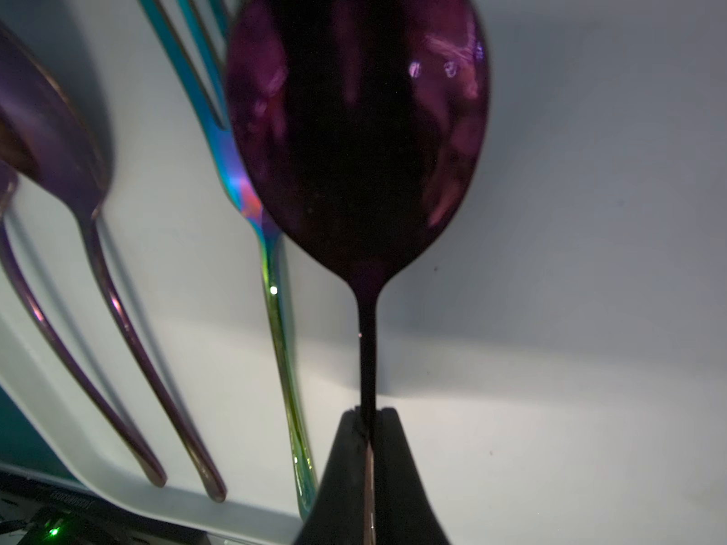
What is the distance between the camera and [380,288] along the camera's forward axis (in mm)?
72

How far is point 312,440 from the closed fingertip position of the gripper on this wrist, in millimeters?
43

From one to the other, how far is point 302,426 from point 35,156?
0.370ft

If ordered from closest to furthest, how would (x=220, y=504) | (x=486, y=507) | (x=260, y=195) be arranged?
(x=260, y=195), (x=486, y=507), (x=220, y=504)

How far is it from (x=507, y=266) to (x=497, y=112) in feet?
0.11

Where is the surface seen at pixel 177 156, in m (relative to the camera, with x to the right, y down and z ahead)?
(-0.047, -0.028, 0.076)

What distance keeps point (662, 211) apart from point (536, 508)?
0.373 feet

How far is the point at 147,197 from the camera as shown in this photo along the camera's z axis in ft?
0.27

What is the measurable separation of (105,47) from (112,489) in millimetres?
197

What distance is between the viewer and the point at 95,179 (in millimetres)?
80

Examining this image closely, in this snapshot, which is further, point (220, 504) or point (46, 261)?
point (220, 504)

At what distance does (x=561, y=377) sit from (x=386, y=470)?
5.7 centimetres

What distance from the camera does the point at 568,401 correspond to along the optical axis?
0.311 feet

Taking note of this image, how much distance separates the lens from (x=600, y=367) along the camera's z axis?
0.09 m

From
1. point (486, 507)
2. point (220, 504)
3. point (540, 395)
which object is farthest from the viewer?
point (220, 504)

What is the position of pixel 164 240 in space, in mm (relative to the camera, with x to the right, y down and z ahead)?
(-59, -9, 90)

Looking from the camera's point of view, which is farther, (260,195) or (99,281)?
(99,281)

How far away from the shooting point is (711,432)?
3.57 inches

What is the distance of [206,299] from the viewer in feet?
0.32

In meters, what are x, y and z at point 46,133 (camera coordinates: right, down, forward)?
(-0.075, -0.031, 0.070)

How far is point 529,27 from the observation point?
2.15 inches

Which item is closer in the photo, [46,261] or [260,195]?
[260,195]

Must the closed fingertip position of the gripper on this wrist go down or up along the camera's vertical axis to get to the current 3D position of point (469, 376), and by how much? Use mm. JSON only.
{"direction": "up", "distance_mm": 19}

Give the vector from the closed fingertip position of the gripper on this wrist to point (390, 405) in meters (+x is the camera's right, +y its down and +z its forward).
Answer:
(0.006, -0.005, 0.013)

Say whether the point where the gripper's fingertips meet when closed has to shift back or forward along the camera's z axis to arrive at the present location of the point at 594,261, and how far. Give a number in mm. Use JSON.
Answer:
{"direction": "back", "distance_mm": 23}

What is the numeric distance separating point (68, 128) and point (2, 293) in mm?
88

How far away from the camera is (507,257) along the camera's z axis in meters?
0.08
